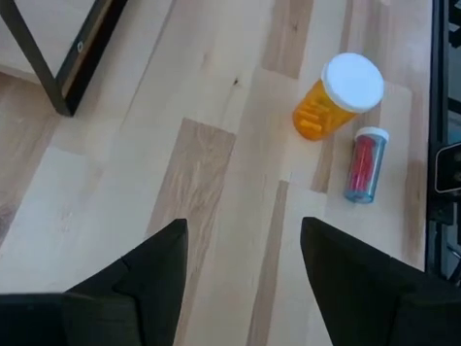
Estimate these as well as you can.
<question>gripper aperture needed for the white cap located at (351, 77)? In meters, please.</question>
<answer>My estimate is 0.045 m.</answer>
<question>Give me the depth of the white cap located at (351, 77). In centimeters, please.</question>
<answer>Approximately 22.3 cm.</answer>
